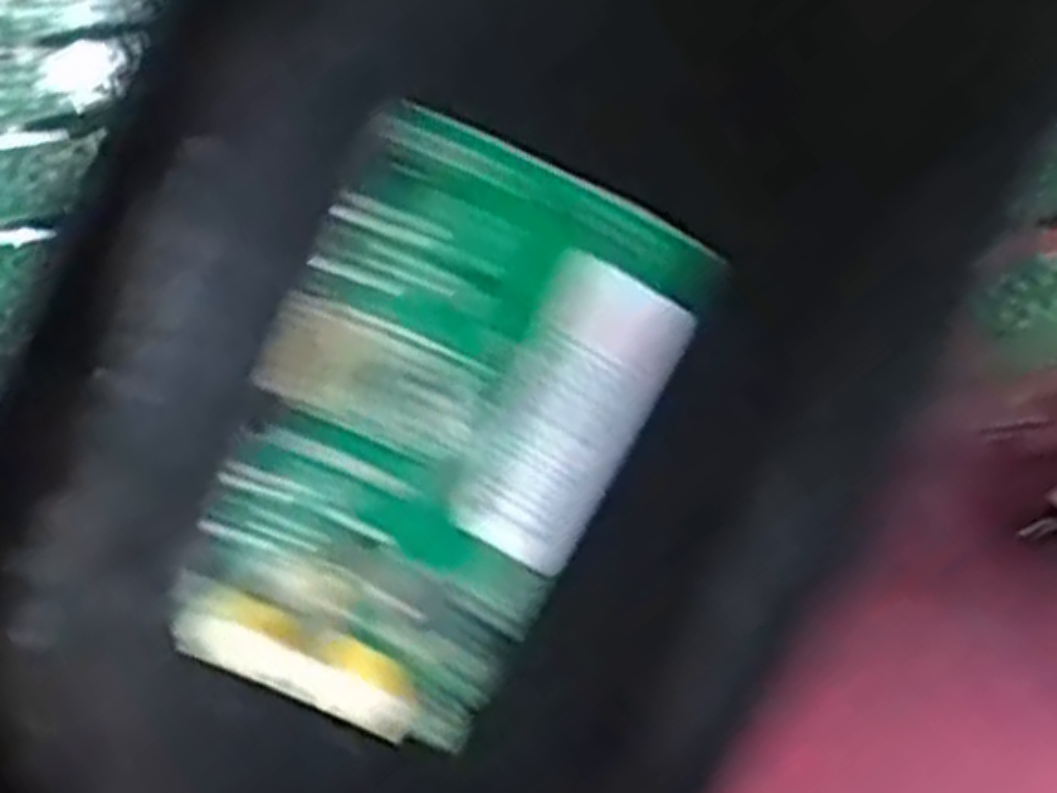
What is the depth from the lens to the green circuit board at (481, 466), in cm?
21.7
